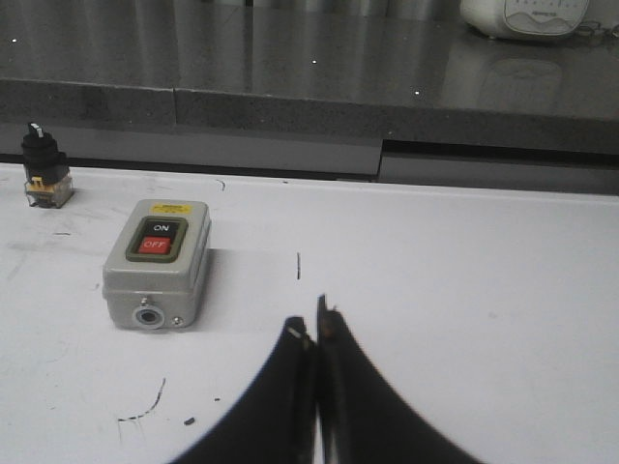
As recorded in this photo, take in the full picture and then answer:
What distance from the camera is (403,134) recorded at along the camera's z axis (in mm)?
512

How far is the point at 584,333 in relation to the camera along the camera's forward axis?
361 mm

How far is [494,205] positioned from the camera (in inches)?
20.66

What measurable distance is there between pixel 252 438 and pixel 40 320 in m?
0.319

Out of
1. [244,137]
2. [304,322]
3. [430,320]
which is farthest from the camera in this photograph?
[244,137]

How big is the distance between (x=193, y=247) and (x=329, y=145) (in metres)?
0.250

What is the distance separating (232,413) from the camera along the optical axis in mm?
72

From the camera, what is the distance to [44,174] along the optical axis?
0.435 m

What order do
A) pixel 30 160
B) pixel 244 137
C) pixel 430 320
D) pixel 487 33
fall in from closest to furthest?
pixel 430 320
pixel 30 160
pixel 244 137
pixel 487 33

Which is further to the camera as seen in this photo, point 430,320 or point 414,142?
point 414,142

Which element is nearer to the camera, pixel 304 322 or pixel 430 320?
pixel 304 322

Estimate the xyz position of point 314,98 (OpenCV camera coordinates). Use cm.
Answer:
(0.8, -12.7, 49.4)

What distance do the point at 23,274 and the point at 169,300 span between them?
0.457ft

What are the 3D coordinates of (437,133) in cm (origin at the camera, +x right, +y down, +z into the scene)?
(14.0, -9.3, 51.2)

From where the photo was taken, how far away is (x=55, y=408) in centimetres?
27.3

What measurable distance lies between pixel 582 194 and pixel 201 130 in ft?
1.466

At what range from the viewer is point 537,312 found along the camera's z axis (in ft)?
1.236

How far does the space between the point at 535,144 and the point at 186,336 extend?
41.6 centimetres

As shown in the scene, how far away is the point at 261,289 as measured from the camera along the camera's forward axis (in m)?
0.376

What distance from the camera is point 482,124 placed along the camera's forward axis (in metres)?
0.507

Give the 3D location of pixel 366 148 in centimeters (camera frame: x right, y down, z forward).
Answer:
(6.7, -8.2, 53.8)

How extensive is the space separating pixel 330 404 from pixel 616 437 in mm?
292

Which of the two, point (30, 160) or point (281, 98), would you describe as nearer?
point (30, 160)
